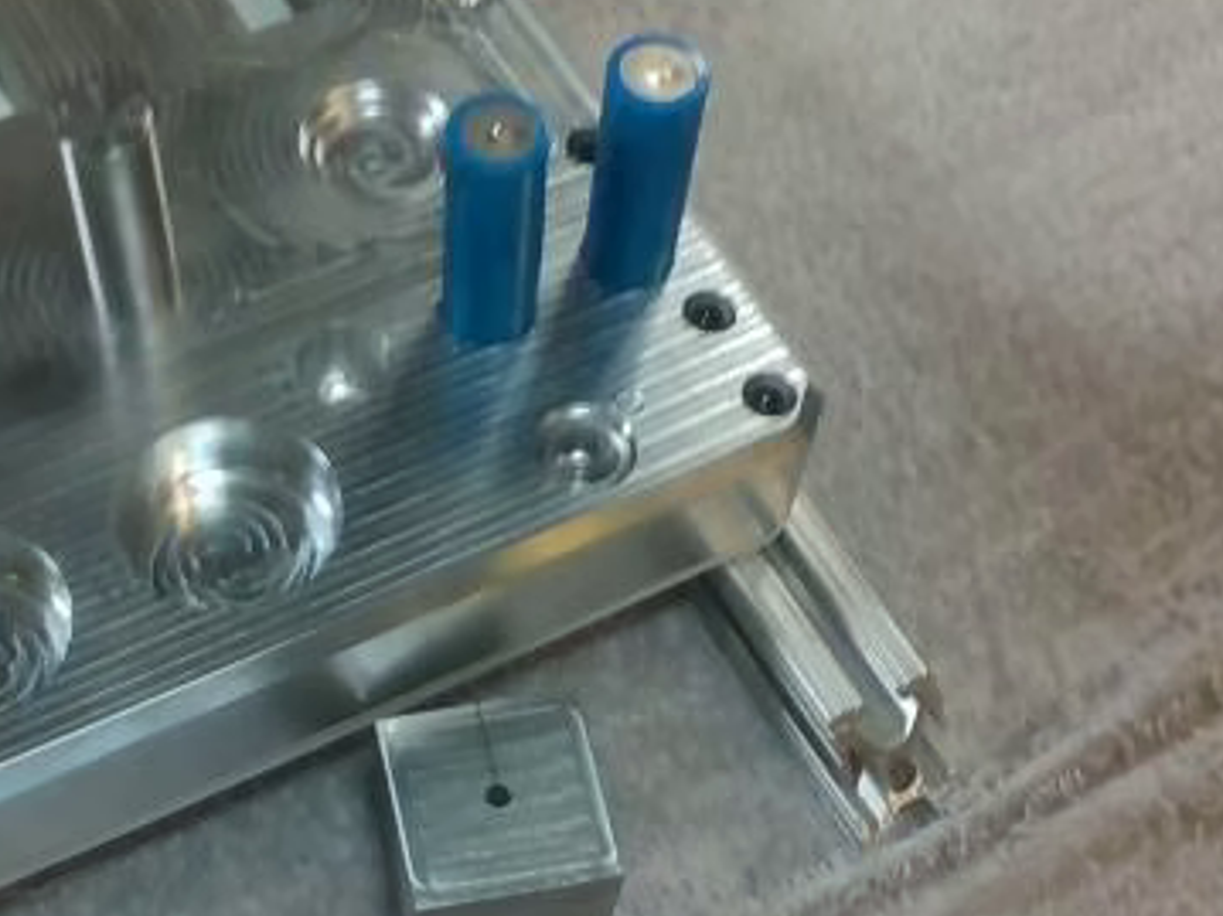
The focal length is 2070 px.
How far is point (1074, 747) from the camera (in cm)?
42.4
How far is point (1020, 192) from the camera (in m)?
0.492
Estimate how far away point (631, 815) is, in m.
0.413
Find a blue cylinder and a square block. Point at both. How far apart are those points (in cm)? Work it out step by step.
Blue cylinder: at (659, 76), depth ≈ 36.2 cm
Square block: at (505, 866), depth ≈ 37.4 cm
Gap across the image ≈ 14.1 cm
Depth gap = 37.4 − 36.2 = 1.2 cm
Total distance = √(gap across the image² + depth gap²) = √(14.1² + 1.2²) = 14.2 cm
